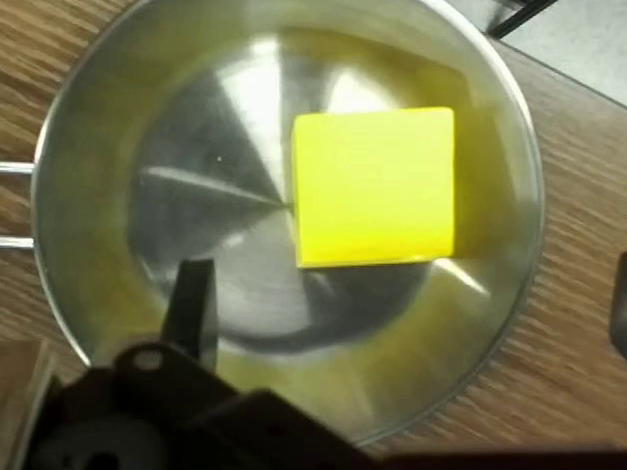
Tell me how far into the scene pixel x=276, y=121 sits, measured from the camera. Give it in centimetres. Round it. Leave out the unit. 21
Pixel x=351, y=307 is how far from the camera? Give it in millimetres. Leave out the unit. 226
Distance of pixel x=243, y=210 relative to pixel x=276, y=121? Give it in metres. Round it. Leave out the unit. 0.03
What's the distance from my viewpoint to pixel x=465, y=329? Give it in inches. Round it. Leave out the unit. 9
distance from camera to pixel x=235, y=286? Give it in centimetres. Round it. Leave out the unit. 22
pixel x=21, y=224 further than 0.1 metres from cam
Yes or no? yes
